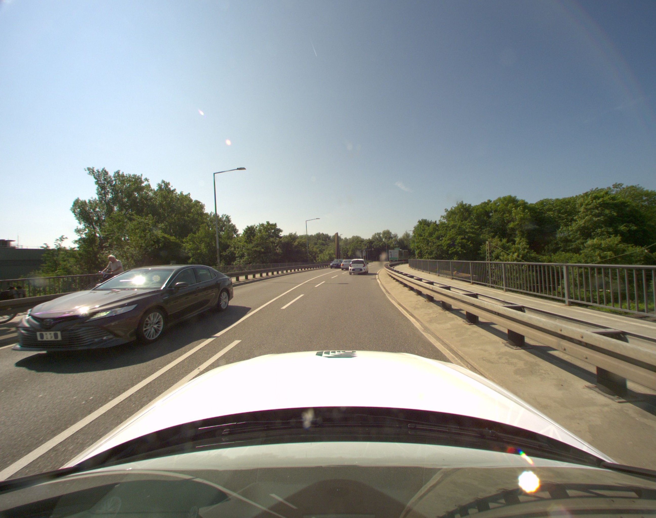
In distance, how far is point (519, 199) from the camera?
64.8 meters

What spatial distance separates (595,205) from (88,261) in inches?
3699

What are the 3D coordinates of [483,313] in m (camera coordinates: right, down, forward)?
(2.46, 0.89, 4.01)

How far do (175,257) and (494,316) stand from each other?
55226 millimetres

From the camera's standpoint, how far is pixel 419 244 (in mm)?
58227

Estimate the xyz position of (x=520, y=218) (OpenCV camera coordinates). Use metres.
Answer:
(45.08, -9.23, 58.82)

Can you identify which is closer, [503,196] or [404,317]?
[404,317]

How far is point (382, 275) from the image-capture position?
21.2 m

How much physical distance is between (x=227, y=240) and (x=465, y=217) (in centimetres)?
6472

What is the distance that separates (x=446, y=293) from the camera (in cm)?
548

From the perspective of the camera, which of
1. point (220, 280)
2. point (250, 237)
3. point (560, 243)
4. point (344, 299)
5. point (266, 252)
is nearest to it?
point (220, 280)

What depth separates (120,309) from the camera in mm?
4751

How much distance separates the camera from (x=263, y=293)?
1151 centimetres

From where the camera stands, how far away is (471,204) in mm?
67094

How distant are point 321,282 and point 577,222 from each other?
67.3m

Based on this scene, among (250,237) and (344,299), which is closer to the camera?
(344,299)

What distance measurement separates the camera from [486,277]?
9.40 m

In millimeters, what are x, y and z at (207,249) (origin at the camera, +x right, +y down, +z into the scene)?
(-25257, -1536, 49581)

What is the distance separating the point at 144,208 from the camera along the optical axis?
2361 inches

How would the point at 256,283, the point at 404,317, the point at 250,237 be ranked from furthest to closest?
the point at 250,237, the point at 256,283, the point at 404,317

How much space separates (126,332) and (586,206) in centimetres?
7716

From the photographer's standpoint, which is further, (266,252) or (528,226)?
(528,226)

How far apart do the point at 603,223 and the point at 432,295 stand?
7050 centimetres
